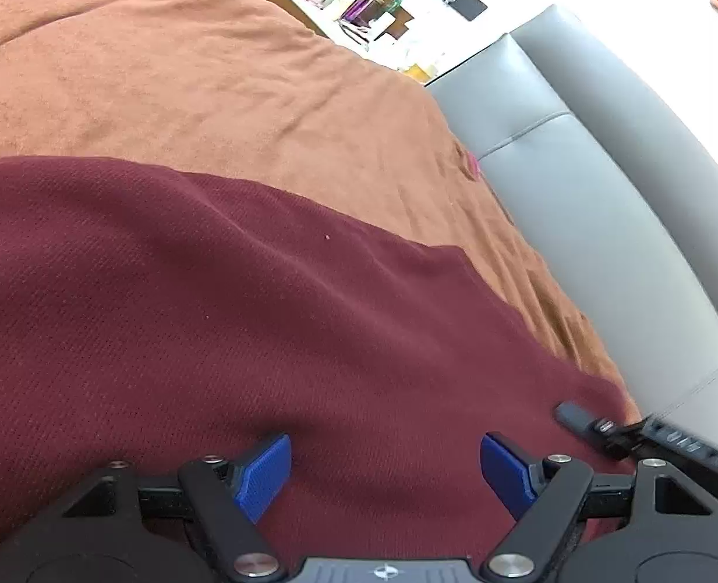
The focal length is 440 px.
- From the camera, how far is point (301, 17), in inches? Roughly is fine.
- ~39 inches
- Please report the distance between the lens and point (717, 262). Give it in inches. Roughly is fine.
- ~26 inches
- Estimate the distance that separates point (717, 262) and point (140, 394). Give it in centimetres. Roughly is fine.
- ~97 centimetres
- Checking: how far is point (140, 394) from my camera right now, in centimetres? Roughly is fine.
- ~12 centimetres
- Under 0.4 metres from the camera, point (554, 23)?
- no
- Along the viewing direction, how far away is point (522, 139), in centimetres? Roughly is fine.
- ~84 centimetres
